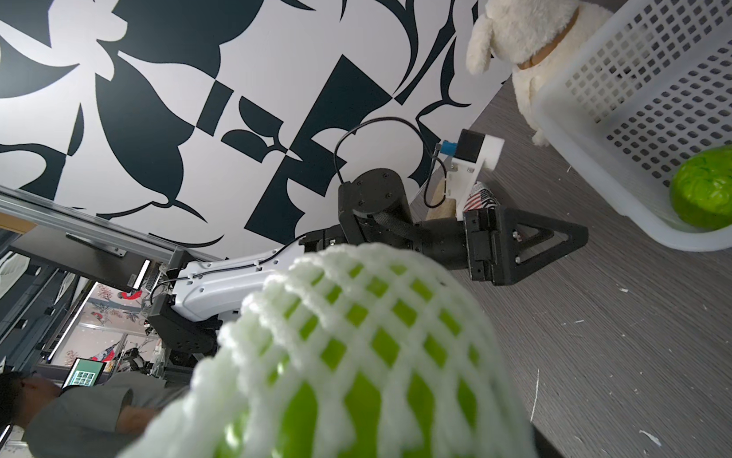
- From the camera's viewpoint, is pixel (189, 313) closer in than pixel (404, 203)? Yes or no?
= no
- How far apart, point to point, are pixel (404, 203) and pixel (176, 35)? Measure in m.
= 0.497
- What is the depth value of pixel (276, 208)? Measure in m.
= 0.732
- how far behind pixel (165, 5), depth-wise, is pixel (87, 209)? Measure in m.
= 0.161
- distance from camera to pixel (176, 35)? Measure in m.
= 0.497
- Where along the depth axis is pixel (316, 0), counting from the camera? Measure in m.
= 0.512
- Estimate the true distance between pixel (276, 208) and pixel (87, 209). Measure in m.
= 0.385
